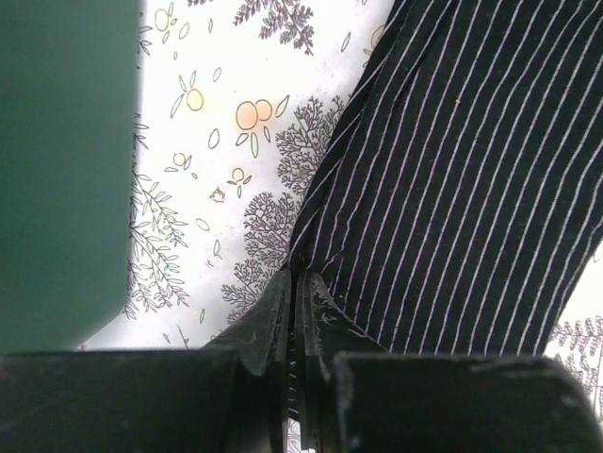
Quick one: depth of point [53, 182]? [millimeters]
I'd estimate 137mm.
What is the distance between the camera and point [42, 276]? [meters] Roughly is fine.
Maybe 0.14m.
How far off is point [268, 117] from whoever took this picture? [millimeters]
Roughly 163mm from the viewpoint.
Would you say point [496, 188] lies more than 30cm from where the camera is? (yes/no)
no
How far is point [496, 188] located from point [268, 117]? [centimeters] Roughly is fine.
Somewhere around 9cm.
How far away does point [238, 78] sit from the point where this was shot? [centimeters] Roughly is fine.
I'd estimate 16cm.
